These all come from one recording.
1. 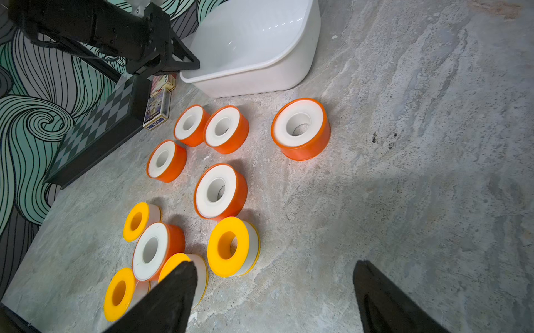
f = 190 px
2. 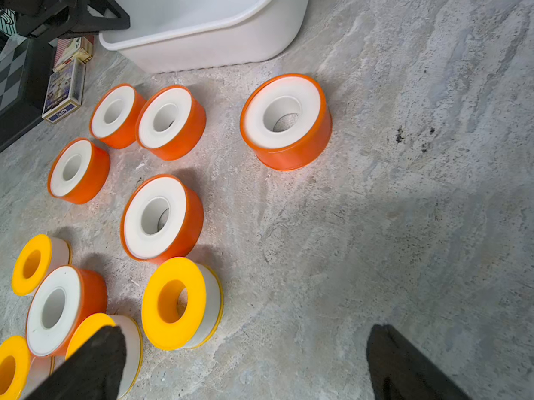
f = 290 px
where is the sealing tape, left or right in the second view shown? left
